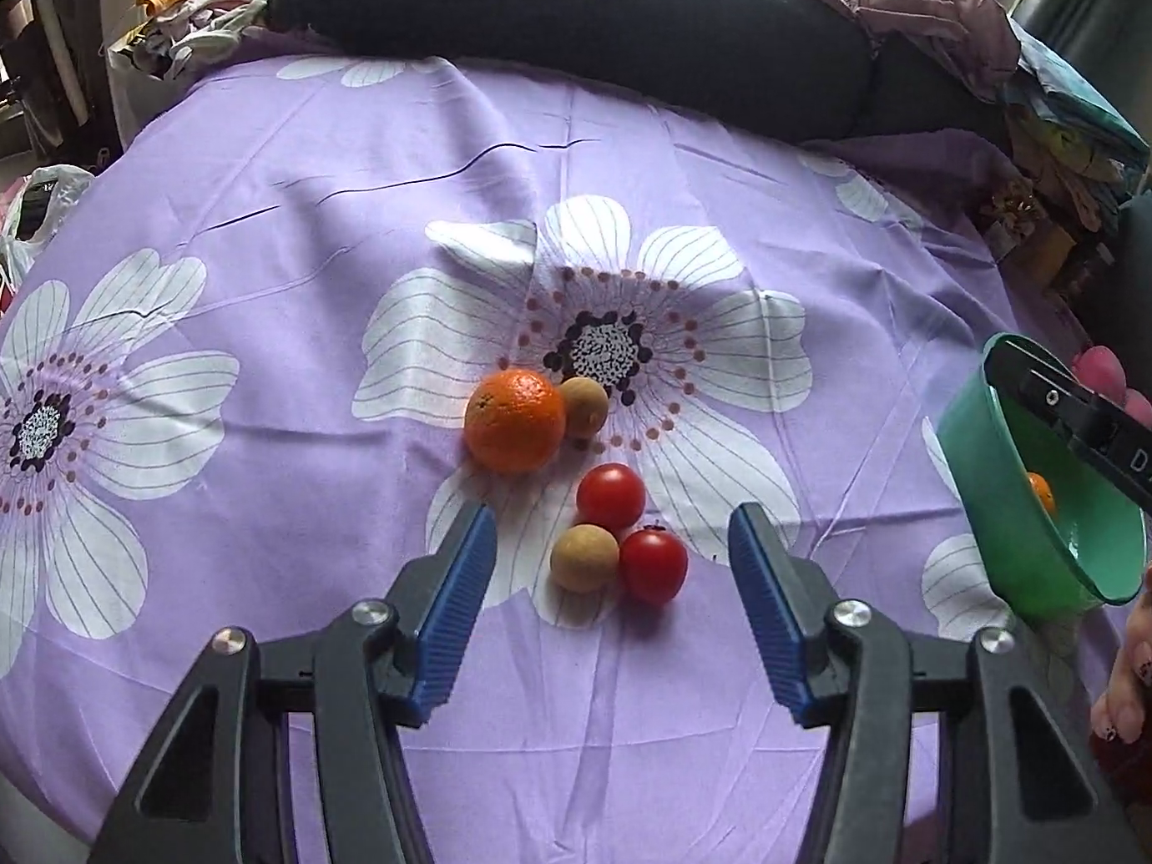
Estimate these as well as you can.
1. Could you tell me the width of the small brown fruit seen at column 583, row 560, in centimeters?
Around 2.5cm
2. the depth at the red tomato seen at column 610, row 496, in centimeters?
Around 19.9cm
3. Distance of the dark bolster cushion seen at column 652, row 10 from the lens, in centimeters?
Around 45.2cm
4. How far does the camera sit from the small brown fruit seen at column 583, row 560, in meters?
Around 0.180m
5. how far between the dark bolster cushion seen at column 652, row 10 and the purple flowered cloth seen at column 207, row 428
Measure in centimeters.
Around 55.9cm
